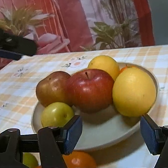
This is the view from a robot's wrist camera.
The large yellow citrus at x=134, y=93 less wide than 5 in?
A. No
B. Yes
B
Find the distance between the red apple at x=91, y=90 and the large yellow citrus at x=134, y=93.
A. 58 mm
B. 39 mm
A
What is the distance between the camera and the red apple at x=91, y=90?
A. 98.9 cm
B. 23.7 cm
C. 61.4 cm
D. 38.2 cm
B
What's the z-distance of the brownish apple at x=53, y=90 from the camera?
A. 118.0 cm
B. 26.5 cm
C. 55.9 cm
B
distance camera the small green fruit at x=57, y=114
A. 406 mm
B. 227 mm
B
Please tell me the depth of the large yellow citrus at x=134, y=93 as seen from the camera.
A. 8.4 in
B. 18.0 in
A
